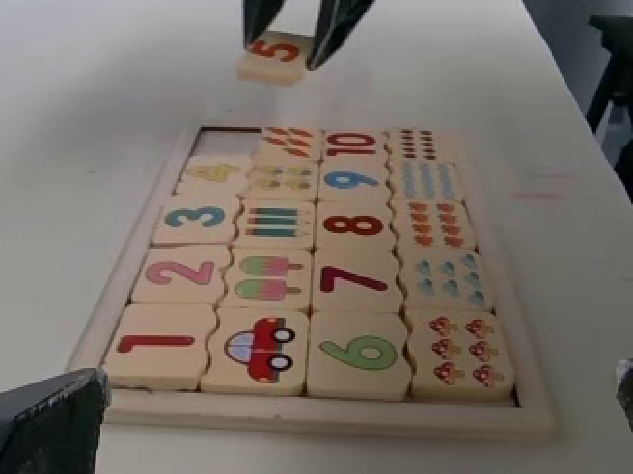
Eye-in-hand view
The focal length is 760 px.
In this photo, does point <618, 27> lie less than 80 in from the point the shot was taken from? Yes
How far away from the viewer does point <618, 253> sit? Point <618, 253> lies at roughly 11.0 in from the camera.
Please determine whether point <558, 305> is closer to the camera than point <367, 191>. Yes
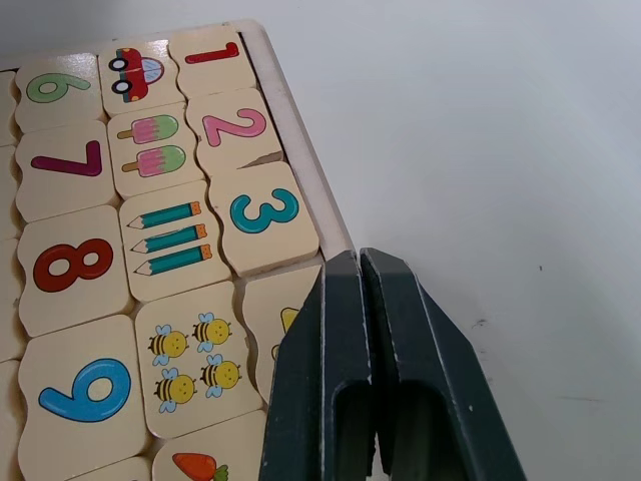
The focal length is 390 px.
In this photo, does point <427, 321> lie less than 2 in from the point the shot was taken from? No
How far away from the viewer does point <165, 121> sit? Point <165, 121> lies at roughly 5.4 in from the camera.
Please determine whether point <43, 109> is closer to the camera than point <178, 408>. No
